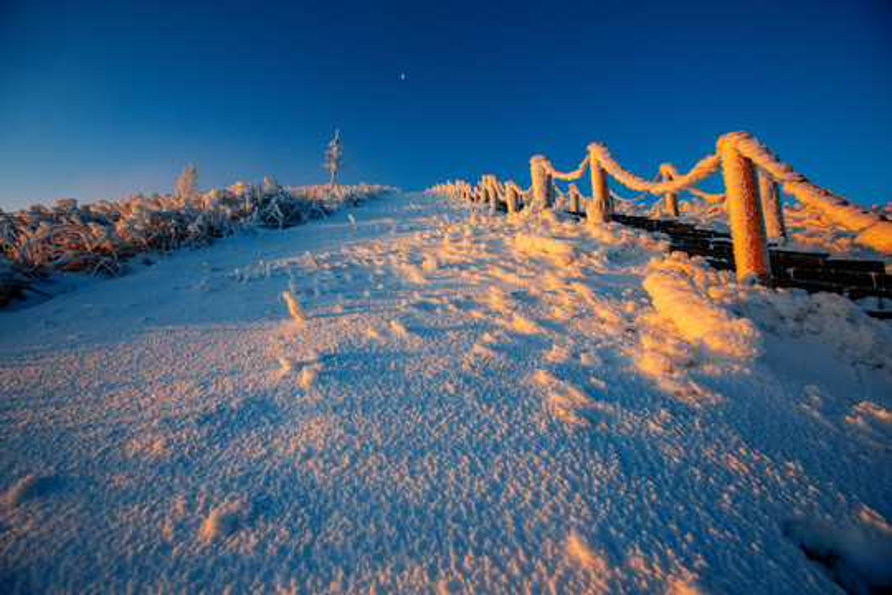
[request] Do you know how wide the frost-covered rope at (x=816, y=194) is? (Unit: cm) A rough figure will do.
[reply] 9 centimetres
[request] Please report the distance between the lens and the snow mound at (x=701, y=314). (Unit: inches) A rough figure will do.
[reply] 70 inches
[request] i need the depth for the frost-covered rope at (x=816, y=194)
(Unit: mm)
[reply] 1837 millimetres
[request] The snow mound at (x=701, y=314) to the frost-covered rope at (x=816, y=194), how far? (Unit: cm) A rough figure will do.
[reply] 82 centimetres
